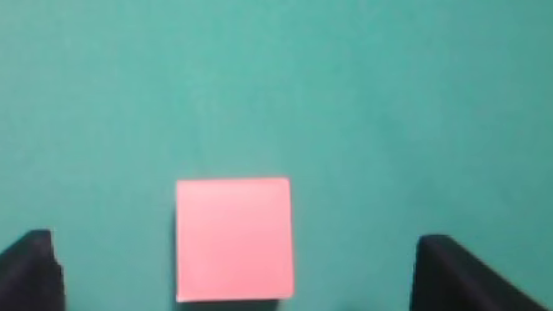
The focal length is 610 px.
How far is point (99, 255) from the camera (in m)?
0.18
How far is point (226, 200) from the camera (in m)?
0.16
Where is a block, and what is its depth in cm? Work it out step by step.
Location: (232, 221)
Endpoints: (232, 180), (235, 300)
Size in pixels = √((235 - 232)² + (300 - 180)²) = 120 px
True size ≈ 3.0 cm
Depth = focal length × true size / size in pixels = 610 × 3.0 / 120 = 15.2 cm
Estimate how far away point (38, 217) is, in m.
0.18
